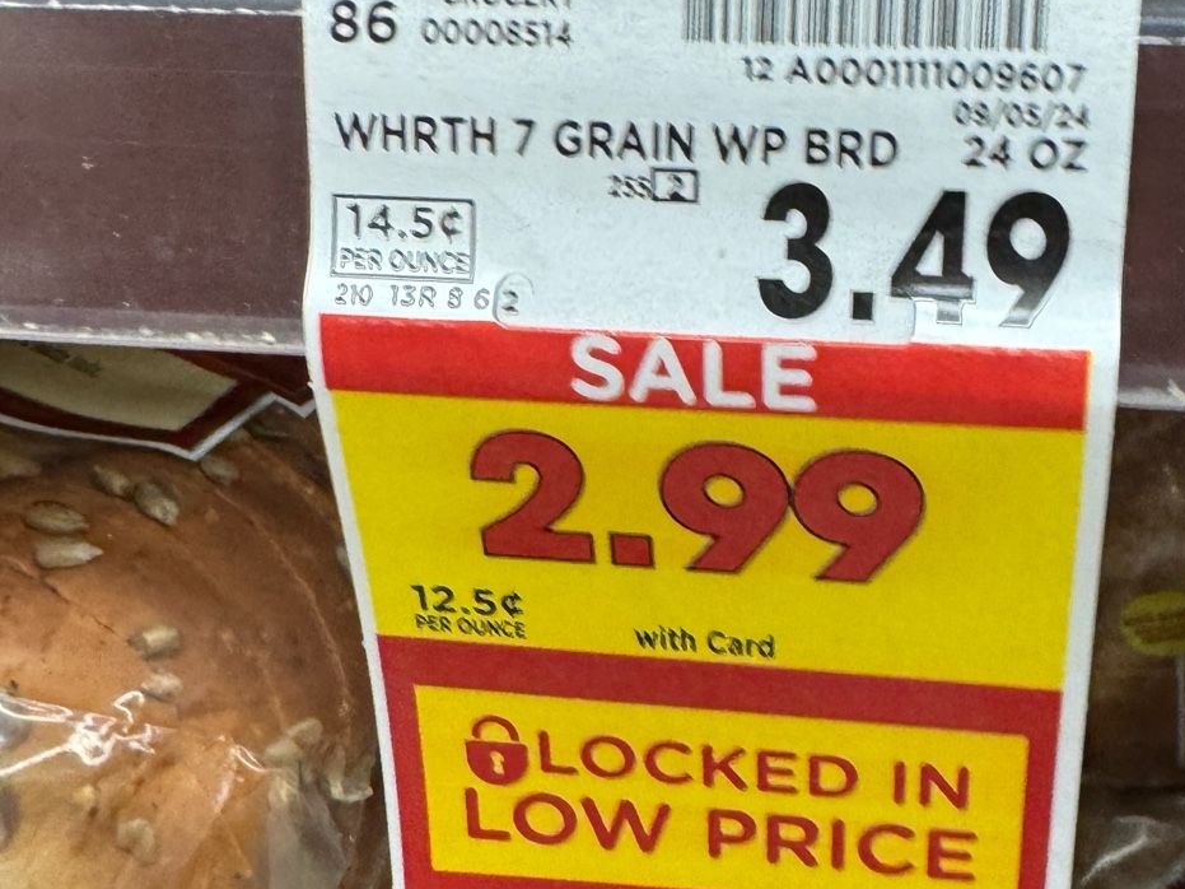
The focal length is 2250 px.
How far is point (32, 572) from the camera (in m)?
0.236
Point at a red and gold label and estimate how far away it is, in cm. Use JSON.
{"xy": [722, 628], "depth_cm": 20.1}
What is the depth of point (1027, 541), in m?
0.187
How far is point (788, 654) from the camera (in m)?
0.201
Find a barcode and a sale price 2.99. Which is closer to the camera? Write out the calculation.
Barcode: at (867, 9), depth ≈ 16.9 cm
Sale price 2.99: at (709, 503), depth ≈ 19.2 cm
Depths: 16.9 < 19.2
Answer: barcode
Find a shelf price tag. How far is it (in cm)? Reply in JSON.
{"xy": [724, 429], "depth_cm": 18.5}
